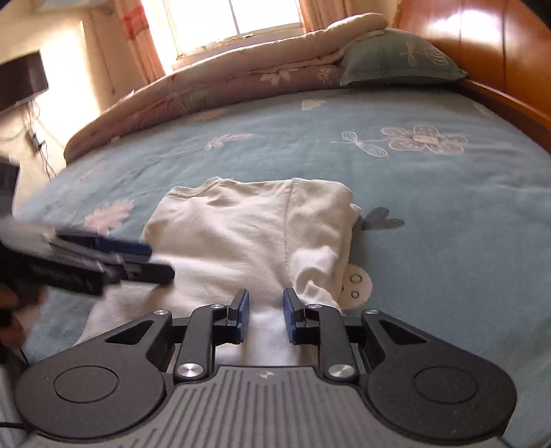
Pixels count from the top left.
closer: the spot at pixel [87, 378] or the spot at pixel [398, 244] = The spot at pixel [87, 378].
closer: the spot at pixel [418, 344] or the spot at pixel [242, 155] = The spot at pixel [418, 344].
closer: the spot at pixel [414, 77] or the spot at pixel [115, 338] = The spot at pixel [115, 338].
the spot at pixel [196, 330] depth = 8cm.
